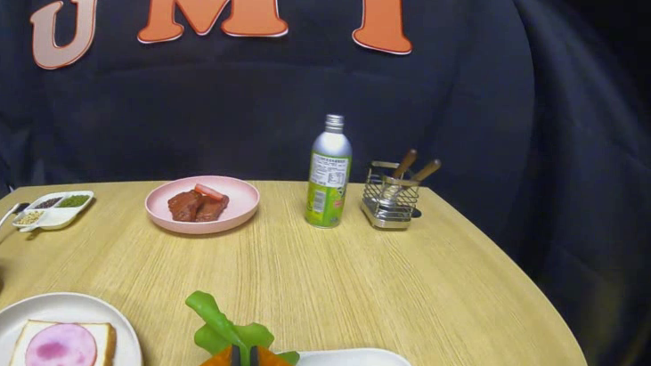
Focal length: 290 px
- is there a wooden table here
(yes/no)
- Yes
- Give the pixel coordinates of the bread.
- <61, 363>
- whether the surface at <116, 210> is farther from the viewer than the surface at <368, 296>
(yes/no)
- Yes
- Distance from camera to the surface at <297, 157>: does it exceed 1000 mm? (yes/no)
- No
